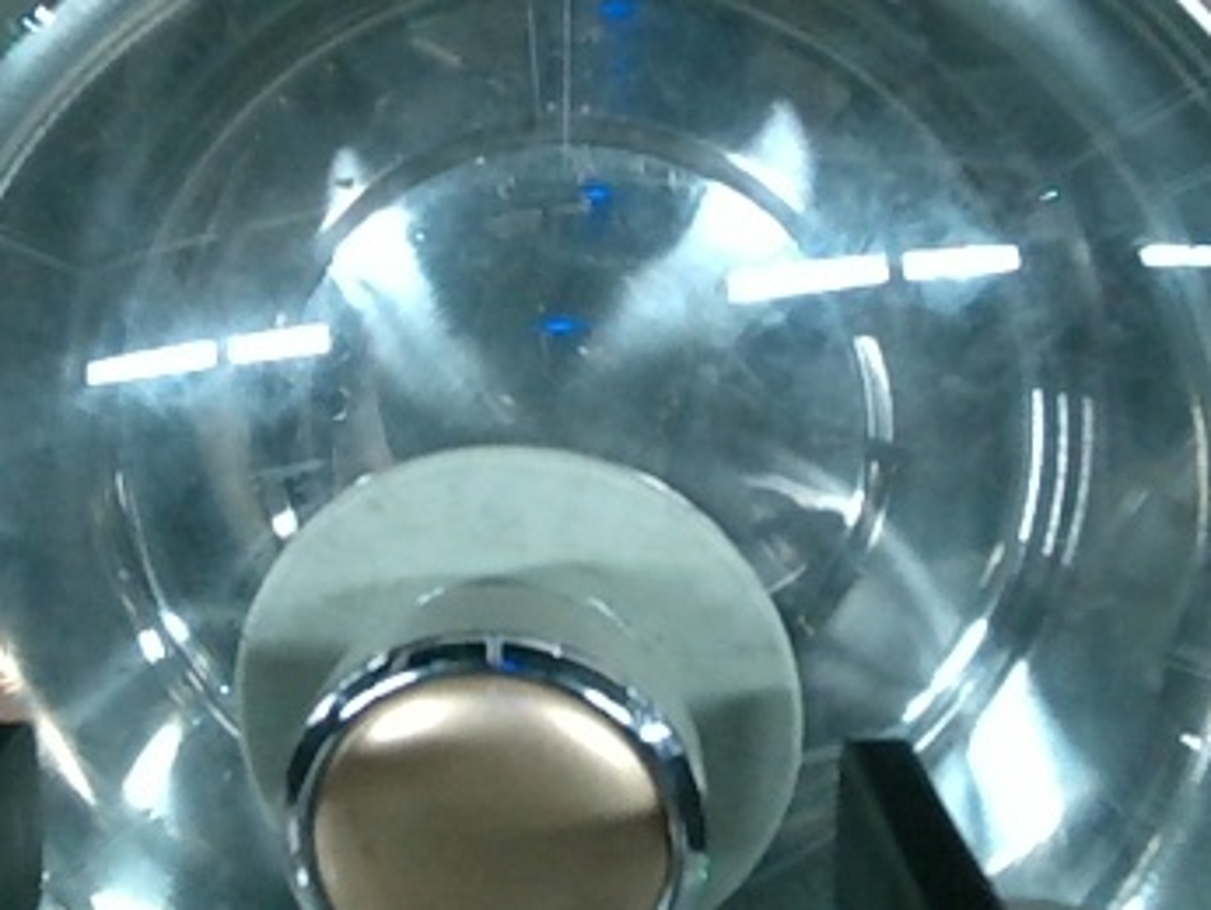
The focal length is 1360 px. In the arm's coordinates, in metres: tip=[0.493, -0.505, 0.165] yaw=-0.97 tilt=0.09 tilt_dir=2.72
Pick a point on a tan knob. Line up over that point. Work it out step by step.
Tan knob: at (495, 848)
Going straight down, the gripper lands at: (440, 807)
Offset right in the image ≈ 0.010 m
Offset up in the image ≈ 0.010 m (as if seen from straight overhead; perspective puts the point's pixel below the landing spot)
Image right, in the arm's axes = (cos(yaw), sin(yaw)) = (cos(-0.97), sin(-0.97)) = (0.565, -0.825)
Image up, in the arm's axes = (-sin(yaw), cos(yaw)) = (0.825, 0.565)
Move = offset right × image right + offset up × image up = 0.010 × (0.565, -0.825) + 0.010 × (0.825, 0.565) = (0.014, -0.003) m
Goal = tip + move = (0.493, -0.505) + (0.014, -0.003) = (0.507, -0.508) m
Distance to move = √(0.014² + (-0.003)²) = 0.014 m
Lined up before moving (within 0.02 m)? 0.014 < 0.02, so yes
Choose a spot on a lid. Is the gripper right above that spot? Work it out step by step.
Lid: at (635, 103)
Going straight down, the gripper lands at: (440, 807)
Offset right in the image ≈ 0.024 m
Offset up in the image ≈ 0.084 m
Image right, in the arm's axes = (cos(yaw), sin(yaw)) = (cos(-0.97), sin(-0.97)) = (0.565, -0.825)
Image up, in the arm's axes = (-sin(yaw), cos(yaw)) = (0.825, 0.565)
Move = offset right × image right + offset up × image up = 0.024 × (0.565, -0.825) + 0.084 × (0.825, 0.565) = (0.083, 0.028) m
Goal = tip + move = (0.493, -0.505) + (0.083, 0.028) = (0.576, -0.477) m
Distance to move = √(0.083² + 0.028²) = 0.088 m
Lined up (within 0.02 m)? 0.088 ≥ 0.02, so no
